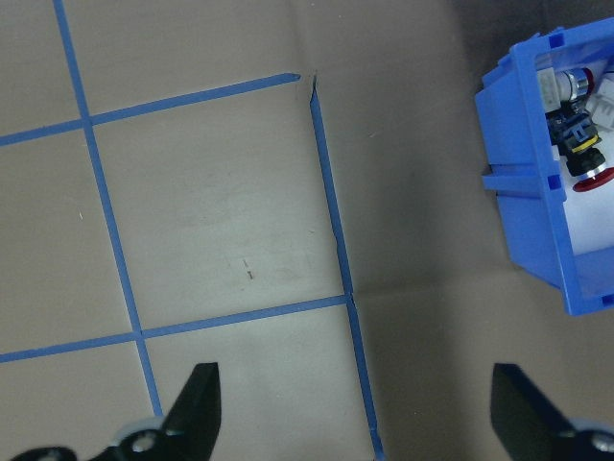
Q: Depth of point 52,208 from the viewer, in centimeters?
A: 48.3
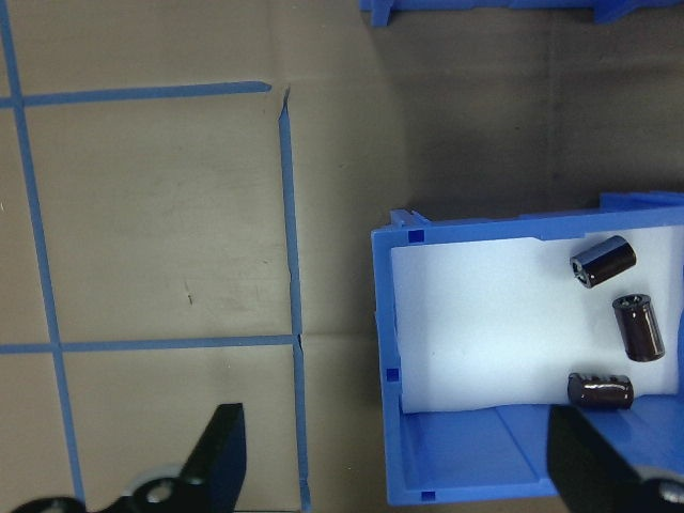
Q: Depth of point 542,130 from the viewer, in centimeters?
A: 43.9
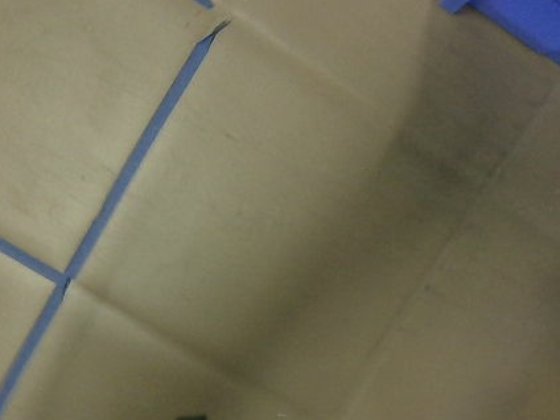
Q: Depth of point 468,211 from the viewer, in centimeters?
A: 46.0
